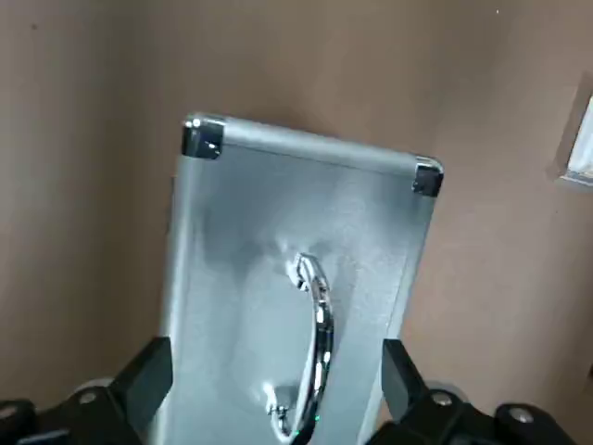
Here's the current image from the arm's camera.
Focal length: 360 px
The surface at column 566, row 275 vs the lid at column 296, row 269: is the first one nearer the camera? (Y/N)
N
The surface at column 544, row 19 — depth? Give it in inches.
14.4 in
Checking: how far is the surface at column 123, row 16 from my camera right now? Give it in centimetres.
29.3 cm
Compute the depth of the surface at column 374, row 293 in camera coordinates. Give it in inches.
8.9 in
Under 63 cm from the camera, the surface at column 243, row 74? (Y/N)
Y
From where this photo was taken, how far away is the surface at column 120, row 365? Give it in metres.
0.367 m
